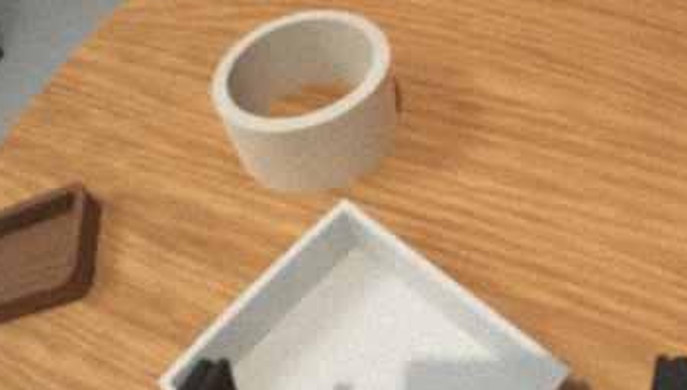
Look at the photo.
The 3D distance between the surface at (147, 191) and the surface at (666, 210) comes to 0.284 meters.
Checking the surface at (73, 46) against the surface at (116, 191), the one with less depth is the surface at (116, 191).
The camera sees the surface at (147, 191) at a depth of 0.310 meters.
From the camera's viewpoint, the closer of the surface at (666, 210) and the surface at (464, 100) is the surface at (666, 210).
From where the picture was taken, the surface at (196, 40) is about 0.389 meters away.
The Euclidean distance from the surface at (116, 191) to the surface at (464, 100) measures 0.211 meters.
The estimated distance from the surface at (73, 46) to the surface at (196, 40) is 1.467 meters.
